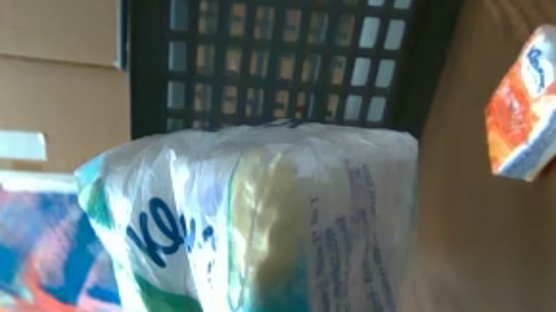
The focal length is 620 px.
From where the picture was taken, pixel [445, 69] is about 55.7 centimeters away.
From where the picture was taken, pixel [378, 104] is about 58.1 centimeters away.
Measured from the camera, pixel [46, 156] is 102.5 centimeters away.
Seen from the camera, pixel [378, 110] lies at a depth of 58.3 centimeters.
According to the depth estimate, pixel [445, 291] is 48.9 centimeters from the camera.
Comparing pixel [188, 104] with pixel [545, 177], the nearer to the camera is pixel [545, 177].
